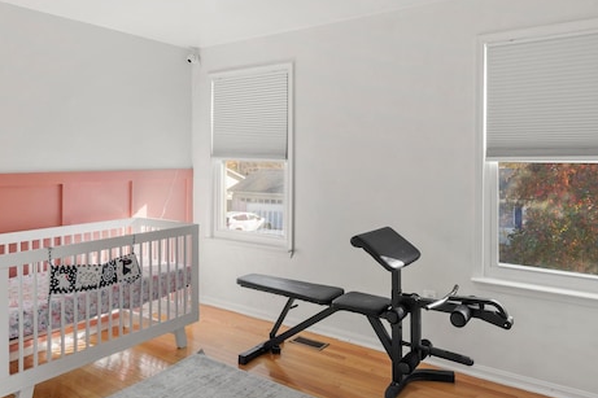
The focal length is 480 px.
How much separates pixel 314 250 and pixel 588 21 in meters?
2.24

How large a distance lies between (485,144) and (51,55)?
295 cm

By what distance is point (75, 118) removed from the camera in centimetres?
355

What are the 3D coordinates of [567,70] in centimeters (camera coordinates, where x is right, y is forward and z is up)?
(148, 263, 71)

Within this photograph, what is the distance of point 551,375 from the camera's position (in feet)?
8.87

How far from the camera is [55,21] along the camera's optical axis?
3369mm

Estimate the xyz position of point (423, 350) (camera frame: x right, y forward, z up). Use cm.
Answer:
(70, 272, -85)

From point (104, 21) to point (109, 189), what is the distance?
1.24 meters

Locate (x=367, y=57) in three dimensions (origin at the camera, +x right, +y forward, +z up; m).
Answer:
(0.48, 3.32, 0.97)

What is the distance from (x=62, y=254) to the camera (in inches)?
105

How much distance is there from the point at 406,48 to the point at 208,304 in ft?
8.91

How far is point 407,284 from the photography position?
320 centimetres

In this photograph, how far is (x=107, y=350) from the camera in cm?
289

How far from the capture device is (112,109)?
379cm

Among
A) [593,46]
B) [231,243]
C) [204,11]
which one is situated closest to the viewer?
[593,46]

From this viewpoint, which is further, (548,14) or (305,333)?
(305,333)

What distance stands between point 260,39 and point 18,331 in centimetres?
265

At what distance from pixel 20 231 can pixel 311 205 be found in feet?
6.50

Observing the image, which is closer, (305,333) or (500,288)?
(500,288)

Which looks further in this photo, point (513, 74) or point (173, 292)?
point (173, 292)

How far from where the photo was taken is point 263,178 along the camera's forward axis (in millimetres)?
4084

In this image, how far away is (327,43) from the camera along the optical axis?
11.5 feet

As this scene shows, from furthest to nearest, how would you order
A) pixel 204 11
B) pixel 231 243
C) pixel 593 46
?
pixel 231 243 > pixel 204 11 > pixel 593 46
